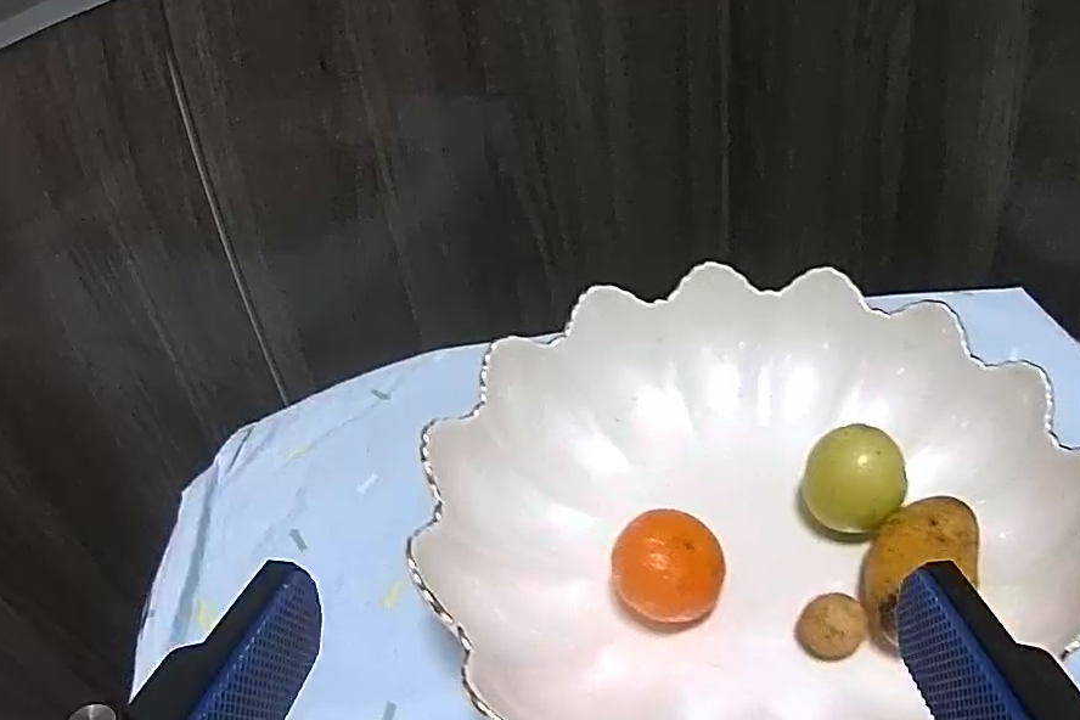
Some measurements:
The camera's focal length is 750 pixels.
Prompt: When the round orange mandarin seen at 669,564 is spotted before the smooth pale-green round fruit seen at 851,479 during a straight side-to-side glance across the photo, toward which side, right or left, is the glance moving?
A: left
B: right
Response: B

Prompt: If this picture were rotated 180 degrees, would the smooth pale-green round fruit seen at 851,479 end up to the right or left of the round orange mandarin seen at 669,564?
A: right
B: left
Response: B

